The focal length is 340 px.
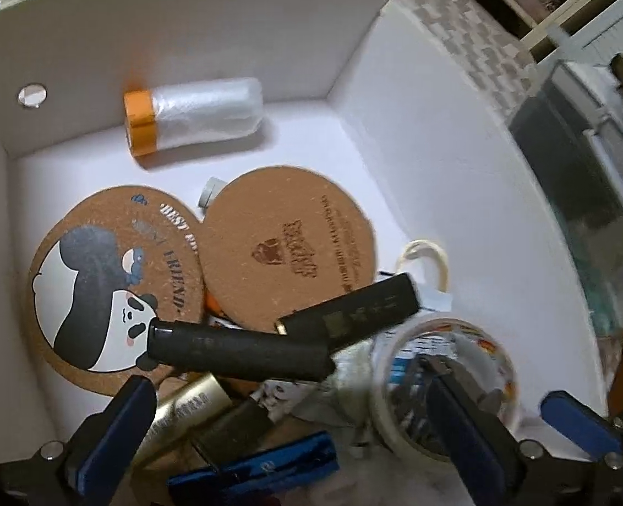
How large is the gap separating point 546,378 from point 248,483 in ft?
0.601

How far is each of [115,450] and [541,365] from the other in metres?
0.223

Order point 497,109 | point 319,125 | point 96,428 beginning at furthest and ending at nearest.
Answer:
1. point 497,109
2. point 319,125
3. point 96,428

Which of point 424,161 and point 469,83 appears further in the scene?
point 424,161

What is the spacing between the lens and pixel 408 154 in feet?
0.735

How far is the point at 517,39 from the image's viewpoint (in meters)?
0.676

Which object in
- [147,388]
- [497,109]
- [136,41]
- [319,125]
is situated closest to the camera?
[147,388]

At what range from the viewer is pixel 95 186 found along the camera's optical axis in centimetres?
17.5

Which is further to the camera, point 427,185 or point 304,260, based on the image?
point 427,185

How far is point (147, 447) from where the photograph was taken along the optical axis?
0.116 m

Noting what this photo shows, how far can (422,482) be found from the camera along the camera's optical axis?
0.142 meters

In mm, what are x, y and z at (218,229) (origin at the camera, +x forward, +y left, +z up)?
(167, 47, 13)

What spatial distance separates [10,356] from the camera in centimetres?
10.5

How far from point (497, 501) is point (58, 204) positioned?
241mm

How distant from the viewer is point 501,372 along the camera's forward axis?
6.43 inches

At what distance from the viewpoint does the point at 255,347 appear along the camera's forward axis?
14.0 cm

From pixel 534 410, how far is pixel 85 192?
1.046 feet

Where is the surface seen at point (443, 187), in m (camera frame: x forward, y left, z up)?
(0.210, -0.087, 0.044)

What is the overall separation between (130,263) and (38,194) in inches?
3.60

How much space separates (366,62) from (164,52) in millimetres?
141

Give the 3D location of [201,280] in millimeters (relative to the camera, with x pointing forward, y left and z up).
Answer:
(157, 53, -13)

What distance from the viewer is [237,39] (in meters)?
0.176

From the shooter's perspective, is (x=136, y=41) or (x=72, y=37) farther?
(x=136, y=41)
